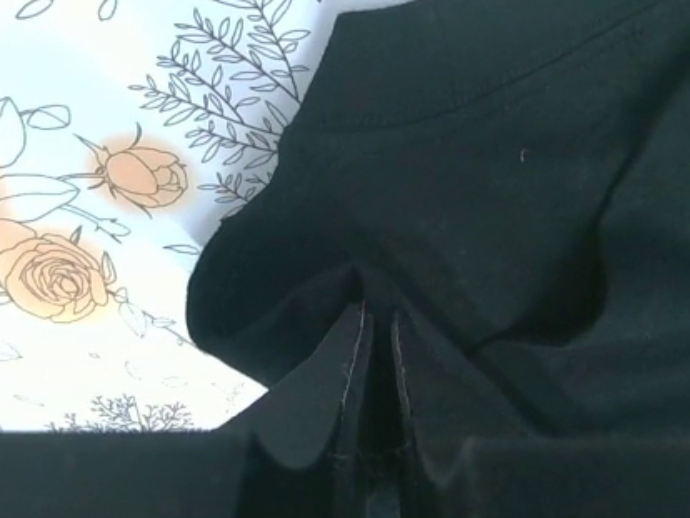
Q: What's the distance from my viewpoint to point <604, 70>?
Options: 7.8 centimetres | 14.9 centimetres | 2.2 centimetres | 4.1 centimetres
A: 14.9 centimetres
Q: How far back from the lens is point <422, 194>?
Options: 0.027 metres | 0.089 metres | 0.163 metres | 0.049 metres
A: 0.163 metres
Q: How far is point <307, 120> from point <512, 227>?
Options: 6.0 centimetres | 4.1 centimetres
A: 6.0 centimetres
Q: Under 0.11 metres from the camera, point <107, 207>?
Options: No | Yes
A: No
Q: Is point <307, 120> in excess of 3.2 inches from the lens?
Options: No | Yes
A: Yes
